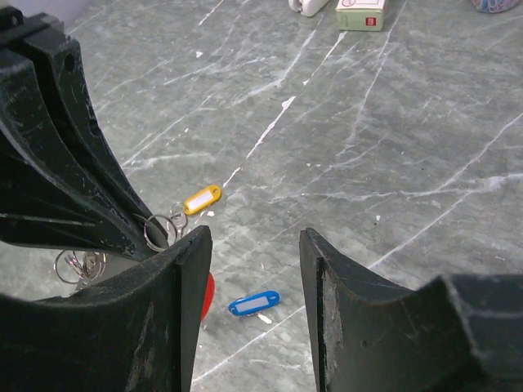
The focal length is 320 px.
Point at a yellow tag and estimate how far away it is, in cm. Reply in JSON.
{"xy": [209, 193], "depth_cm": 36.8}
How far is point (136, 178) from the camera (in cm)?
41.0
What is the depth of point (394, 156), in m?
0.331
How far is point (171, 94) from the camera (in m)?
0.457
